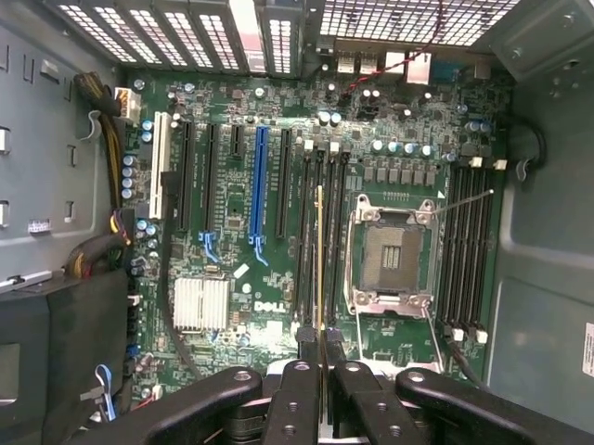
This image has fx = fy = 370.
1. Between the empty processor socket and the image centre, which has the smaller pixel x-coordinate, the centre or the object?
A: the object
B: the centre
B
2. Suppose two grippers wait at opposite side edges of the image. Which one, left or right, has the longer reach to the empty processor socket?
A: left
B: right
A
